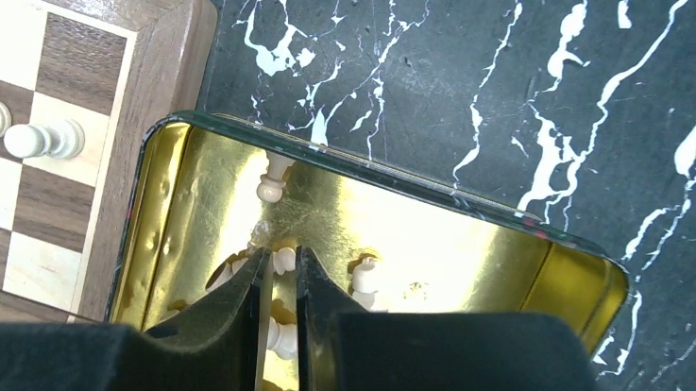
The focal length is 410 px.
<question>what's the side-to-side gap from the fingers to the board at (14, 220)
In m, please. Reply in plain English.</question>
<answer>To line the gripper up with the board, it needs to move 0.112 metres to the left.</answer>
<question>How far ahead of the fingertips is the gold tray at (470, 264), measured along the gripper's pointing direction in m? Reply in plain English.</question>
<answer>Moving straight along its axis, the tool tip reaches the level of the gold tray after 0.017 metres.</answer>
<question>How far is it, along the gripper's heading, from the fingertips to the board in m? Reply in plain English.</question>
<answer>For the fingertips to be even with the board, the arm must advance 0.024 metres.</answer>
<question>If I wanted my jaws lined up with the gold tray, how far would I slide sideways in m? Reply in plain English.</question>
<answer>The side-to-side move that centers the gripper on the gold tray is 0.085 metres to the right.</answer>
